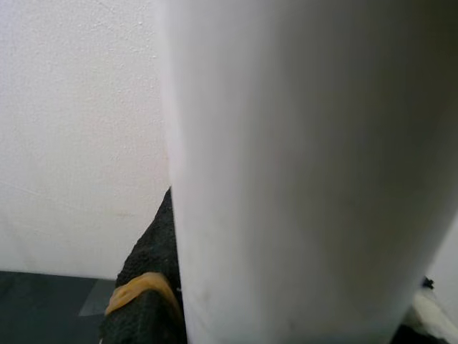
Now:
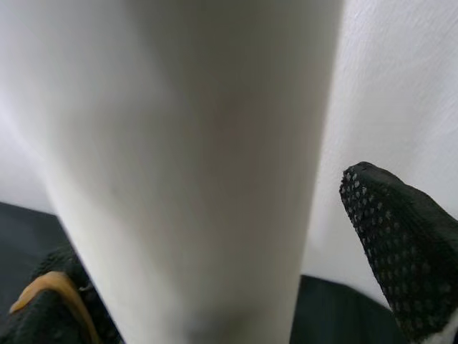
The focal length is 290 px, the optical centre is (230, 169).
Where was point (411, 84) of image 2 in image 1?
hidden
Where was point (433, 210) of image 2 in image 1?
on the gripper
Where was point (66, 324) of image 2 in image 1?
on the gripper
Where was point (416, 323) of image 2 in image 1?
on the gripper
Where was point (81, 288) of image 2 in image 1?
on the gripper
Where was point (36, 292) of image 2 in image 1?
on the gripper
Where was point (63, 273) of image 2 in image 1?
on the gripper
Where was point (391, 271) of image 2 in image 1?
on the gripper
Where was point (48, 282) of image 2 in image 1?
on the gripper
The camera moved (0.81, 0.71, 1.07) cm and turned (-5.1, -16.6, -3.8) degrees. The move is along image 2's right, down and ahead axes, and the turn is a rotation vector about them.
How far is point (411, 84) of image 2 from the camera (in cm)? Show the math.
Match in image 1: hidden, so can't triangulate
Depth: about 18.7 cm
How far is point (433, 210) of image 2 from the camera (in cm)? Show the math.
Match in image 1: it moves with the camera, so can't triangulate
Depth: about 6.6 cm
